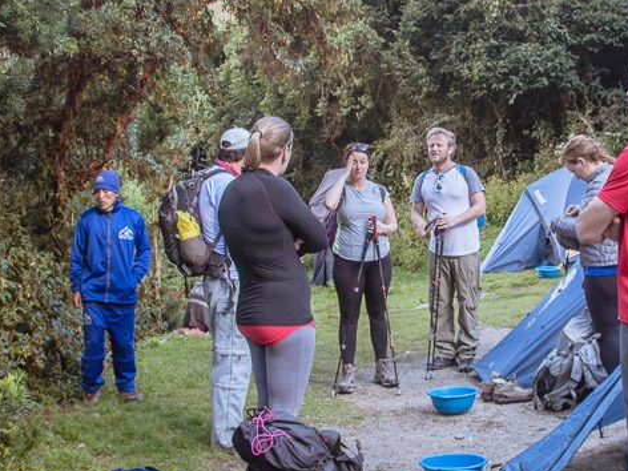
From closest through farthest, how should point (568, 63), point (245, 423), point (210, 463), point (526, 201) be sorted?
1. point (245, 423)
2. point (210, 463)
3. point (526, 201)
4. point (568, 63)

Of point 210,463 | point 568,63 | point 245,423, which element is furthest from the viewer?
point 568,63

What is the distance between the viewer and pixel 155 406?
22.1ft

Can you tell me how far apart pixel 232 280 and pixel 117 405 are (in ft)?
5.20

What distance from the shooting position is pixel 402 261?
1515 cm

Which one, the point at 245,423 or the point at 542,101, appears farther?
the point at 542,101

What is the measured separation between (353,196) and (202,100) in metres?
4.58

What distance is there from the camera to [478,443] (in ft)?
18.7

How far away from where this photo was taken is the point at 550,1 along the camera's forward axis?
61.9ft

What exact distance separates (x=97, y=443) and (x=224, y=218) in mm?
2038

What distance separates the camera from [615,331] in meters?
5.80

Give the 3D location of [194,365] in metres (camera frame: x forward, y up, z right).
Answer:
(8.13, -1.01, -0.91)

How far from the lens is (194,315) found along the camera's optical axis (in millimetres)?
7349

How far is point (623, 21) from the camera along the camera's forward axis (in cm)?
1856

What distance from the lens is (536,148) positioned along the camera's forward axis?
19.6 m

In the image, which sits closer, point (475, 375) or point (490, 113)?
point (475, 375)

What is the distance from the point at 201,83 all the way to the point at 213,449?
383 centimetres

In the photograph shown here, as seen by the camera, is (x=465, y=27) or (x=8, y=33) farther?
(x=465, y=27)

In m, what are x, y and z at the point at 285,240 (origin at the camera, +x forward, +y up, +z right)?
(4.52, -0.02, -0.12)

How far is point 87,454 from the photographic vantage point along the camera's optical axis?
580 cm

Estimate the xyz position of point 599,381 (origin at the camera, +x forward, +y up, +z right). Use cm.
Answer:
(605, -90, 176)

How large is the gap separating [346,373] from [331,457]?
2.97 metres

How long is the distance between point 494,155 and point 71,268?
14.1 m
